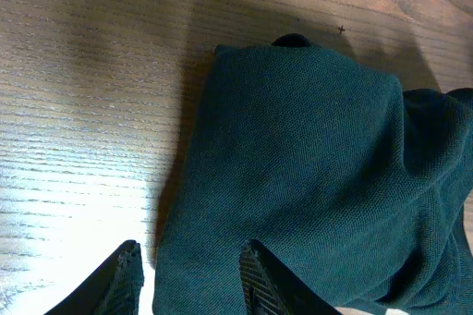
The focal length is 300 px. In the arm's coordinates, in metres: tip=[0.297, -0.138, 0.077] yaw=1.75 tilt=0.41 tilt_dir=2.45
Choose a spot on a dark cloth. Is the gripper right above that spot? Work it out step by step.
Dark cloth: pixel (334, 163)
Going straight down, the gripper lands at: (144, 177)
Gap right in the picture: about 0.089 m
Gap up in the picture: about 0.015 m
Picture right, in the arm's axes = (cos(yaw), sin(yaw)) = (cos(1.75), sin(1.75)) = (-0.178, 0.984)
Picture up, in the arm's axes = (-sin(yaw), cos(yaw)) = (-0.984, -0.178)
Move = gap right * picture right + gap up * picture up = 0.089 * (-0.178, 0.984) + 0.015 * (-0.984, -0.178) = (-0.031, 0.085) m
New position = tip + move = (0.297, -0.138) + (-0.031, 0.085) = (0.266, -0.053) m
Length of the move = sqrt((-0.031)^2 + 0.085^2) = 0.090 m
Lined up (within 0.02 m)? 0.090 >= 0.02, so no
